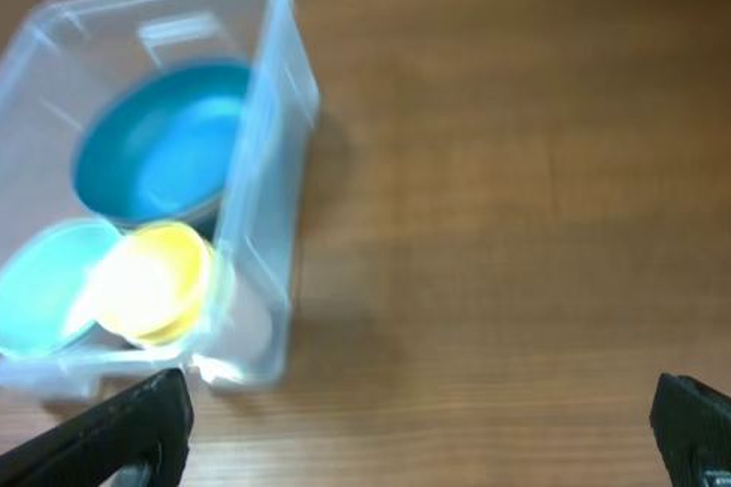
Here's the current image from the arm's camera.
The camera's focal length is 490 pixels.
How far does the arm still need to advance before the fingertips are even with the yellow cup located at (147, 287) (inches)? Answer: approx. 7 in
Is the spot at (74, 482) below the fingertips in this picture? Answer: yes
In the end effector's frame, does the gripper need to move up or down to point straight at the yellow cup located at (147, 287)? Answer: down
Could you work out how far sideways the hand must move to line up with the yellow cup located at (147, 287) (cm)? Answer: 18 cm left
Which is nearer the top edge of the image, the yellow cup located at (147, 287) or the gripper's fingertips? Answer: the yellow cup located at (147, 287)
